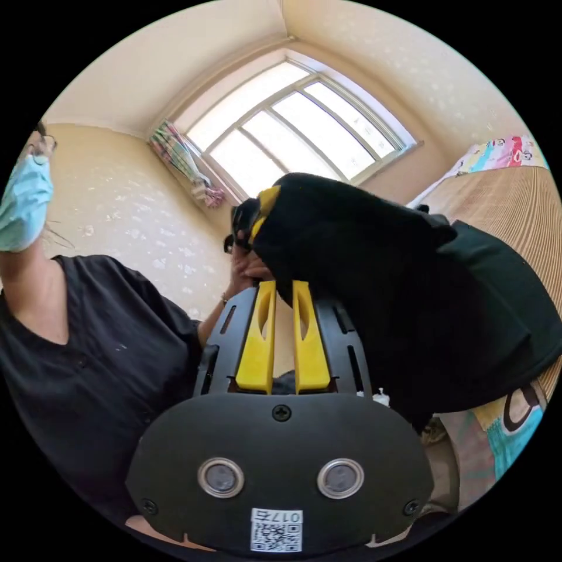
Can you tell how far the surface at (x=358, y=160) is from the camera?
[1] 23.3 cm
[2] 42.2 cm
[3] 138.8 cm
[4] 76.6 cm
3
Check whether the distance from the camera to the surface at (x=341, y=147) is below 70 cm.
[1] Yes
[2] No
2
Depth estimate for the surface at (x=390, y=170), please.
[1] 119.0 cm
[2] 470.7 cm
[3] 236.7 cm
1
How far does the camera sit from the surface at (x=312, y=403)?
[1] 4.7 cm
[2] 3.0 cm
1
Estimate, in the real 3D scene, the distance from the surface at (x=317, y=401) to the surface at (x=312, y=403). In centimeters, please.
0.2 cm
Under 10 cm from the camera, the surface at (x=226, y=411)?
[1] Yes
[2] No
1
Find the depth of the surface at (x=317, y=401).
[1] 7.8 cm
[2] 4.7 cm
2
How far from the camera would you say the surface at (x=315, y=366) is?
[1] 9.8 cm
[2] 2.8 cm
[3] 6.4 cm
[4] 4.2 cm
3
